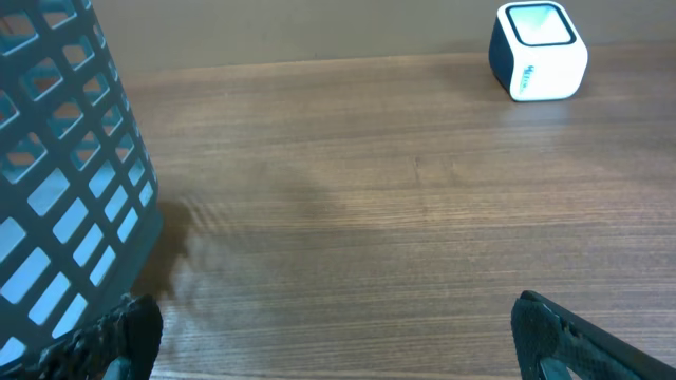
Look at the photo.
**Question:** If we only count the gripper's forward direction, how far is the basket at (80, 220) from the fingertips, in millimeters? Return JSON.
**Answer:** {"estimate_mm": 109}

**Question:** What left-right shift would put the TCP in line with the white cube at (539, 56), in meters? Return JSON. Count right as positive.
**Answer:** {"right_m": 0.242}

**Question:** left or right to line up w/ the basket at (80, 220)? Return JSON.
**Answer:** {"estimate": "left"}

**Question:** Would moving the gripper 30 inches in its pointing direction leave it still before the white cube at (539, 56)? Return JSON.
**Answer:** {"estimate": false}

